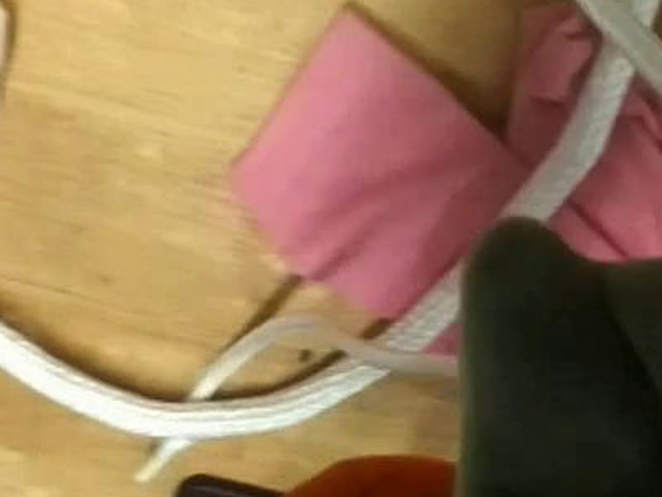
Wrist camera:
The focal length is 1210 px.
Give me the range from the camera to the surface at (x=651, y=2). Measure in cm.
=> 37.7 cm
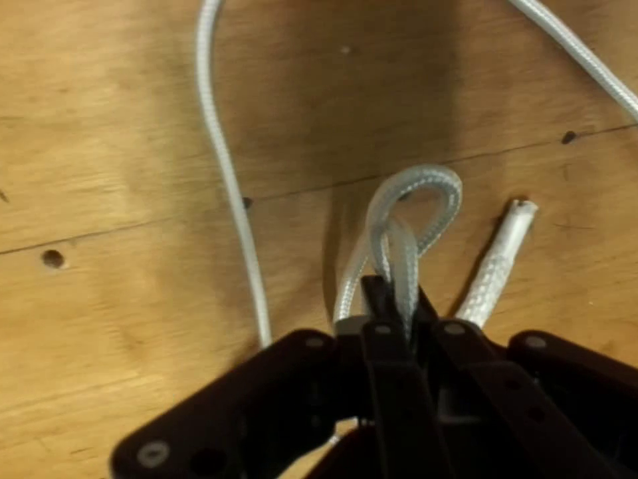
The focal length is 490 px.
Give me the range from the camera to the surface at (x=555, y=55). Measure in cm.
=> 20.6 cm
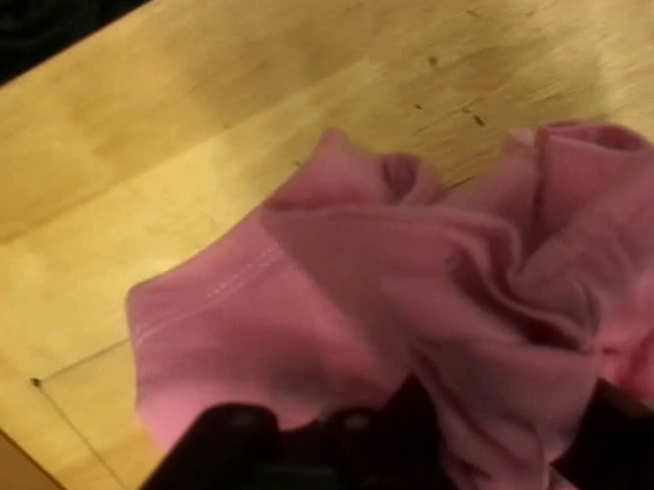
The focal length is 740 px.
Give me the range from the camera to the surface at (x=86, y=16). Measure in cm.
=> 120.0 cm
